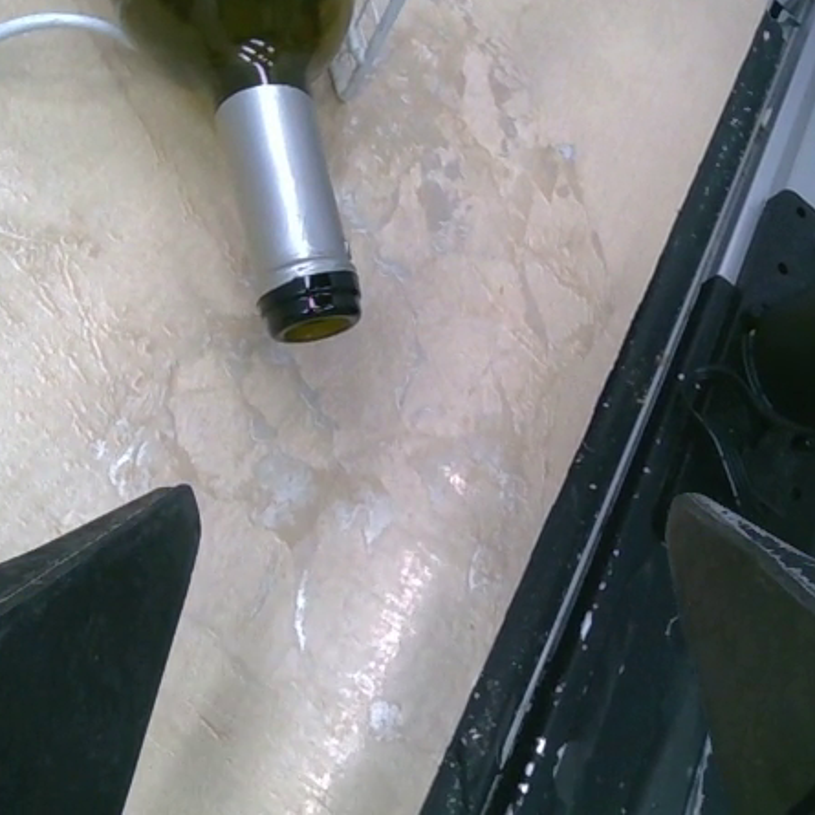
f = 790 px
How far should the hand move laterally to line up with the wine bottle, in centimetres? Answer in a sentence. Taken left-right from the claw, the wine bottle is located 5.8cm left.
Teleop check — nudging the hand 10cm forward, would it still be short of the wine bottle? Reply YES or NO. YES.
